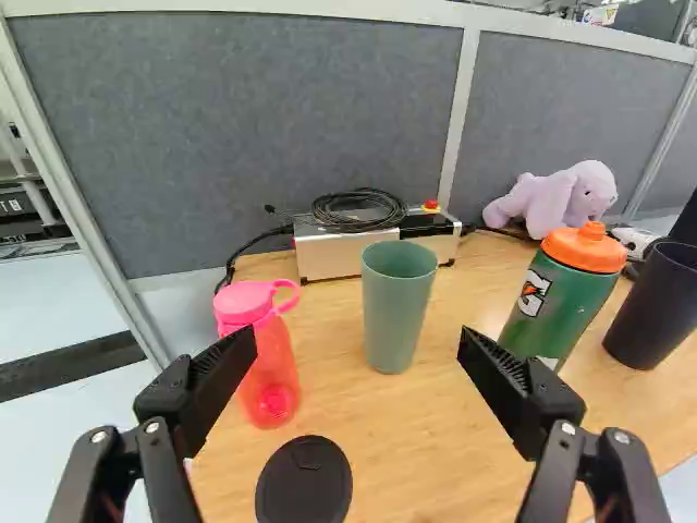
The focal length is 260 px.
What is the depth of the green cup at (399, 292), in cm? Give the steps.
Actual size ≈ 17.9 cm
Edge pixels: (399, 241), (399, 372)
Size in pixels = 372 − 241 = 131 px
Depth = focal length × actual size ÷ size in pixels = 260 × 17.9 ÷ 131 = 35.5 cm
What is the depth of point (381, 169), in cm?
67.2
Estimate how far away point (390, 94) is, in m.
0.586
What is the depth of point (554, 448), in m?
0.095
